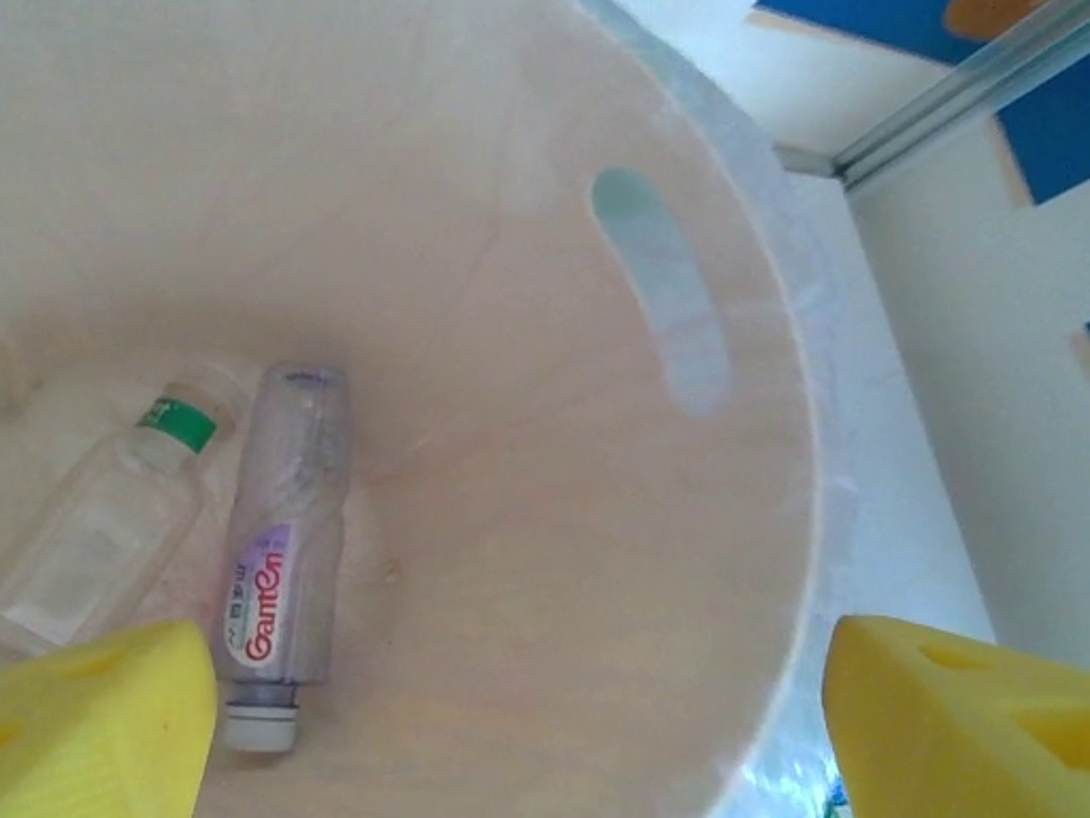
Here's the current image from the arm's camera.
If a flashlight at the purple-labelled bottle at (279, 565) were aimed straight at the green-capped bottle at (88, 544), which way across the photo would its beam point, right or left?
left
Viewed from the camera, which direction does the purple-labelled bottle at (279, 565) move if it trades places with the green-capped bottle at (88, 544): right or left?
left
